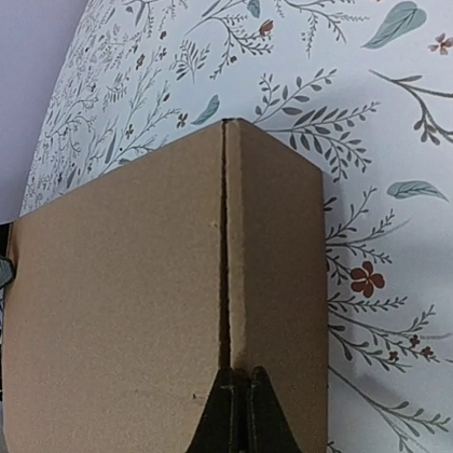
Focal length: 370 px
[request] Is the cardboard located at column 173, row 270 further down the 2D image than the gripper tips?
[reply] no
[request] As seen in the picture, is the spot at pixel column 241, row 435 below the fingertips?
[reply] yes
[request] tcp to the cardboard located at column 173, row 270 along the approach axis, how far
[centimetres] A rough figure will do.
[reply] around 4 centimetres
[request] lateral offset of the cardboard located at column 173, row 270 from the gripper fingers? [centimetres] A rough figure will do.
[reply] 2 centimetres left
